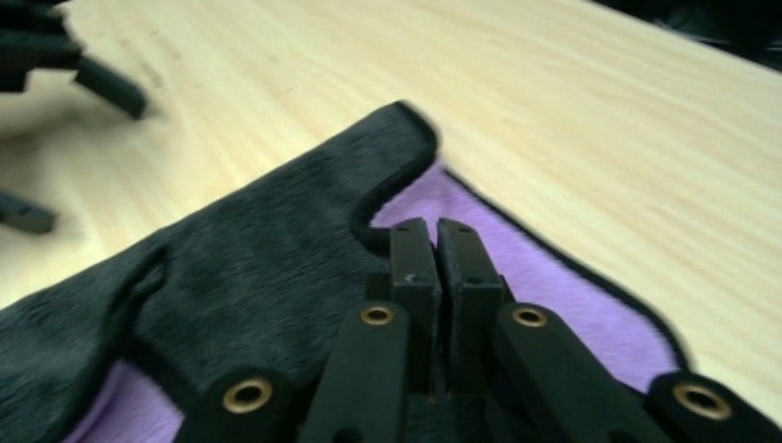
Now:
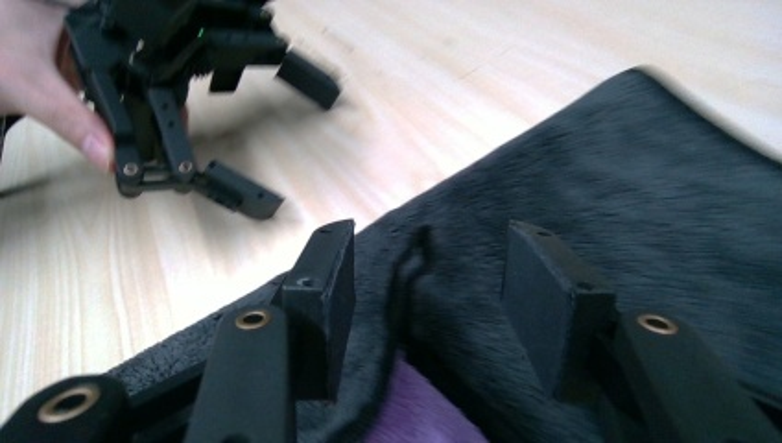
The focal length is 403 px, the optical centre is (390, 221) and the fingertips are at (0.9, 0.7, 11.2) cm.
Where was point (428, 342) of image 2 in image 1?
[163, 354]
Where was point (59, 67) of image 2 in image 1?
out of view
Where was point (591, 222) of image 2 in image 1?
[338, 239]
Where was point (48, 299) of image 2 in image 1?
out of view
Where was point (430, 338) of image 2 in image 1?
[165, 351]
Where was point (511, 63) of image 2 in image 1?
[323, 86]
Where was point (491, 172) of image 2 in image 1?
[259, 192]
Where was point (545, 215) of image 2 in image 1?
[302, 232]
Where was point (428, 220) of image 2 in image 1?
[192, 238]
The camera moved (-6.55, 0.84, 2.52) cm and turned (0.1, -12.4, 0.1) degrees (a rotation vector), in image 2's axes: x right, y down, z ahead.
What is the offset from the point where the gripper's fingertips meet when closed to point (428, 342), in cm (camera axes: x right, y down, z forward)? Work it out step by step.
In image 1: (163, 354)
Lens distortion: small
With the camera's turn undone = (163, 354) rotated by (-0.1, 12.4, -0.1) degrees = (267, 343)
Shift in x = 267 - 428 = -161 px
Pixels from centre = 267 - 390 = -123 px
Depth = (focal length * move right - pixels from centre * move ahead) / shift = (403 * (-6.55) - (-123) * 2.52) / (-161) = (-2639.65 - (-309.96)) / (-161) = -2329.69 / (-161) = 14.5 cm
Right of the camera = (x - centre x) * depth / focal length = (428 - 390) * 14.5 / 403 = 1.4 cm
Down from the camera = (y - centre y) * depth / focal length = (342 - 221) * 14.5 / 403 = 4.4 cm
Offset = (right, down, depth) - fingertips = (1.4, 4.4, 14.5) - (0.9, 0.7, 11.2) = (0.5, 3.7, 3.3) cm
Between the fingers? no
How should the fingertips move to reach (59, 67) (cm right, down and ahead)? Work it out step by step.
In image 1: out of view, so can't triangulate
Depth by eye ≈ 18.3 cm
Right of the camera ≈ -15.2 cm
Down from the camera ≈ -7.1 cm
Offset = (right, down, depth) - fingertips = (-15.2, -7.1, 18.3) - (0.9, 0.7, 11.2) = (-16.1, -7.8, 7.1) cm
Between the fingers? no
